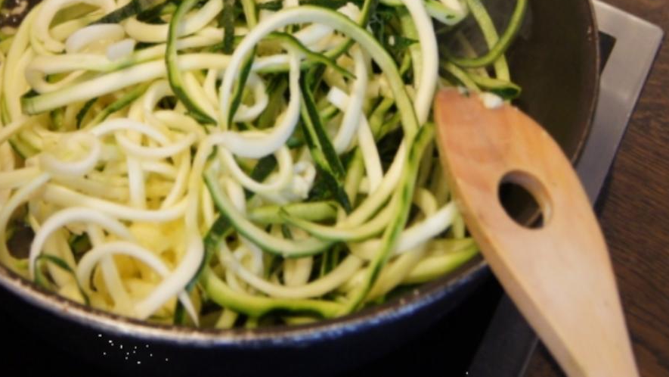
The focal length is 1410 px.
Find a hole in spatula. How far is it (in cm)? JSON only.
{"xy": [524, 199], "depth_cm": 48.8}
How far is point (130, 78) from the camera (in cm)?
53.6
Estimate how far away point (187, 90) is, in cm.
52.4
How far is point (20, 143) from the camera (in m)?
0.54
